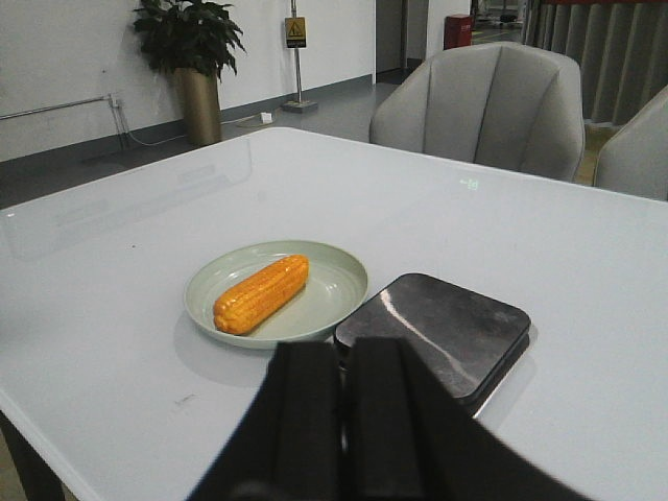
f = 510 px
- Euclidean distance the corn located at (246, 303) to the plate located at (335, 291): 4 inches
